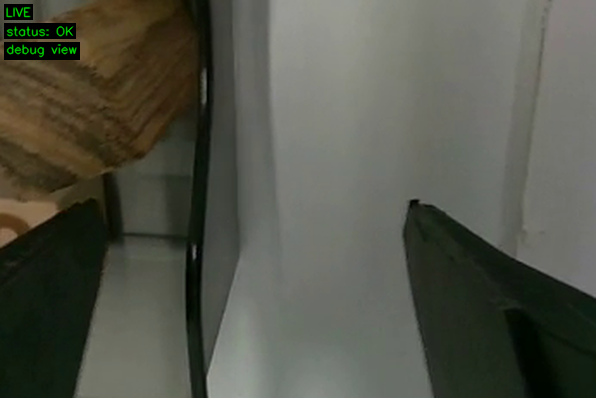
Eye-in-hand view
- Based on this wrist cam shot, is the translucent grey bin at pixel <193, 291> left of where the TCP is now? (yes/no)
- Yes.
